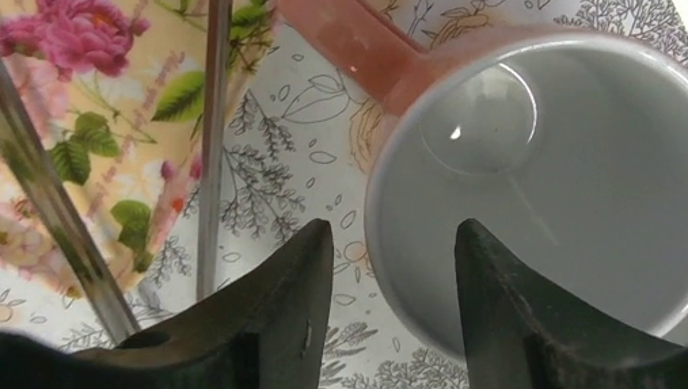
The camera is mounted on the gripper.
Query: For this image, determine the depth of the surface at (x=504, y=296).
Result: 92 millimeters
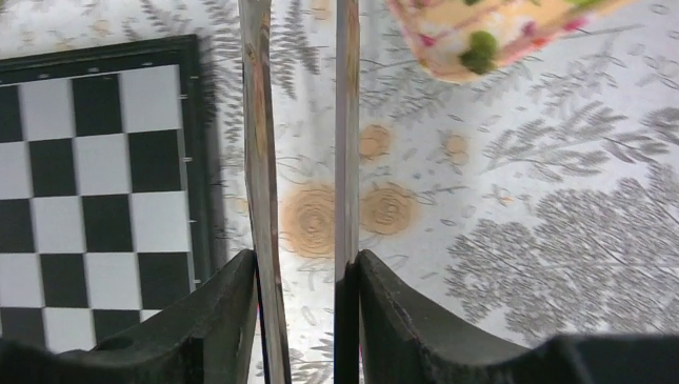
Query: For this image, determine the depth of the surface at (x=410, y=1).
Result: 248 millimeters
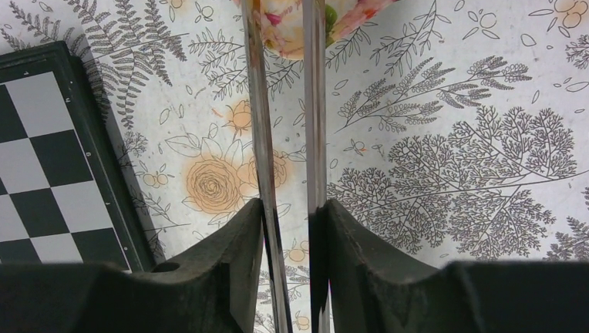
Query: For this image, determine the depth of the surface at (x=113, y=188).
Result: 221 millimeters
